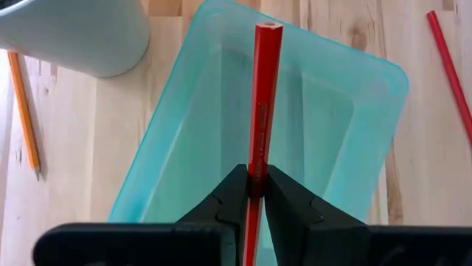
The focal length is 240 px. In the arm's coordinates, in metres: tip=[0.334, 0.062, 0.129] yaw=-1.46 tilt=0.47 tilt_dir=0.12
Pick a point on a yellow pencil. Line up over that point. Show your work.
Yellow pencil: at (23, 111)
Where the gripper would land: (248, 169)
Error right in the image ~ -0.236 m
Error up in the image ~ 0.061 m
Image right, in the arm's axes = (cos(yaw), sin(yaw)) = (cos(-1.46), sin(-1.46)) = (0.111, -0.994)
Image up, in the arm's axes = (-sin(yaw), cos(yaw)) = (0.994, 0.111)
Move = error right * image right + error up * image up = -0.236 * (0.111, -0.994) + 0.061 * (0.994, 0.111) = (0.034, 0.241) m
New position = tip + move = (0.334, 0.062) + (0.034, 0.241) = (0.368, 0.303) m
Distance to move = sqrt(0.034**2 + 0.241**2) = 0.243 m
Lined up before the move (within 0.02 m)? 0.243 >= 0.02, so no
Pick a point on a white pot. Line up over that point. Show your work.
White pot: at (81, 33)
Where the gripper would land: (248, 169)
Error right in the image ~ -0.116 m
Error up in the image ~ 0.093 m
Image right, in the arm's axes = (cos(yaw), sin(yaw)) = (cos(-1.46), sin(-1.46)) = (0.111, -0.994)
Image up, in the arm's axes = (-sin(yaw), cos(yaw)) = (0.994, 0.111)
Move = error right * image right + error up * image up = -0.116 * (0.111, -0.994) + 0.093 * (0.994, 0.111) = (0.080, 0.126) m
New position = tip + move = (0.334, 0.062) + (0.080, 0.126) = (0.414, 0.188) m
Distance to move = sqrt(0.080**2 + 0.126**2) = 0.149 m
Lined up before the move (within 0.02 m)? 0.149 >= 0.02, so no
